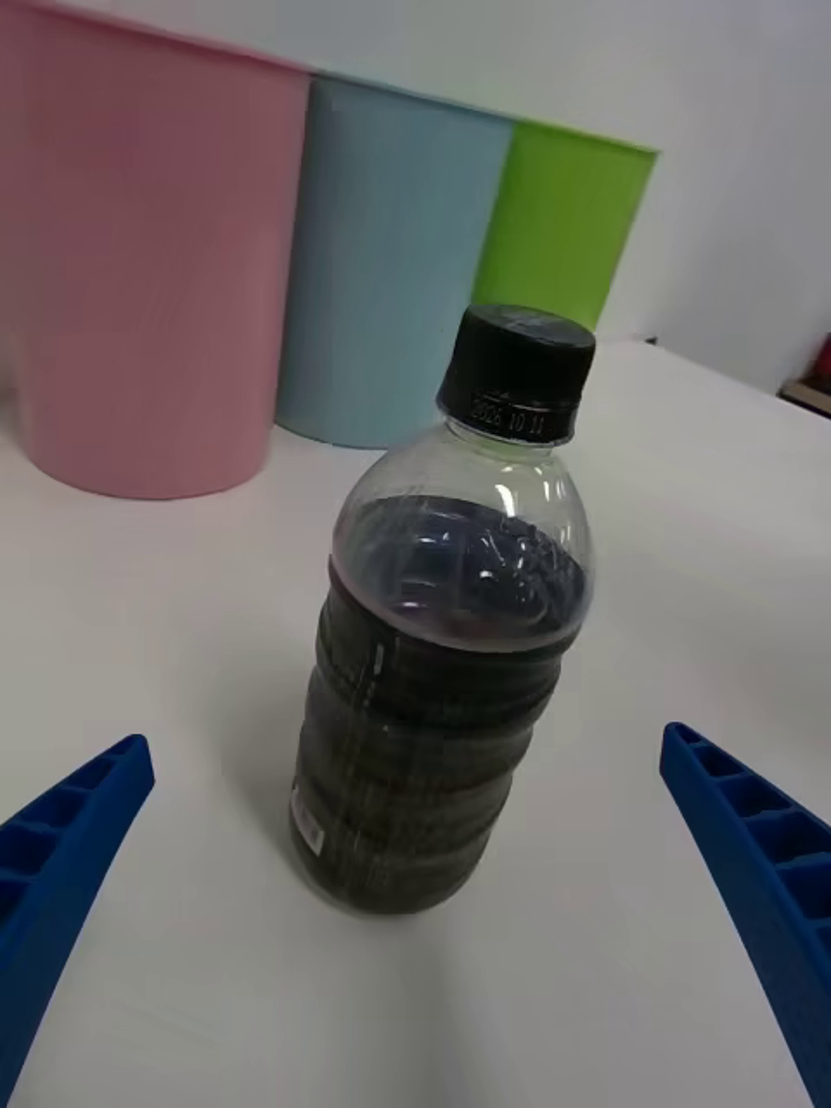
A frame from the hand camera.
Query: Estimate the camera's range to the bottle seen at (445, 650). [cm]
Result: About 15.4 centimetres from the camera.
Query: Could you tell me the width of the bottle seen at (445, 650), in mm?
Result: About 63 millimetres across.
